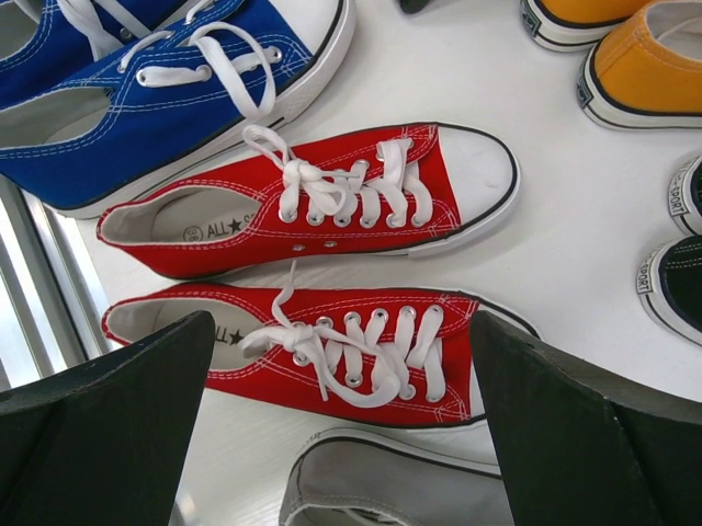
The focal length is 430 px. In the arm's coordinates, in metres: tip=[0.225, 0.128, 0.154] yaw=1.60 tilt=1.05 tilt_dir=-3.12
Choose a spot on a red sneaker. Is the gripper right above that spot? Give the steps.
Red sneaker: at (412, 189)
Spot straight below the gripper: (339, 331)
Error right in the image ~ 0.041 m
Error up in the image ~ 0.083 m
Image right, in the arm's axes = (cos(yaw), sin(yaw)) = (cos(1.60), sin(1.60)) = (-0.029, 1.000)
Image up, in the arm's axes = (-sin(yaw), cos(yaw)) = (-1.000, -0.029)
Move = error right * image right + error up * image up = 0.041 * (-0.029, 1.000) + 0.083 * (-1.000, -0.029) = (-0.084, 0.039) m
Target = tip + move = (0.225, 0.128) + (-0.084, 0.039) = (0.141, 0.167) m
Length of the move = sqrt((-0.084)**2 + 0.039**2) = 0.093 m
Lined up (within 0.02 m)? 0.093 >= 0.02, so no
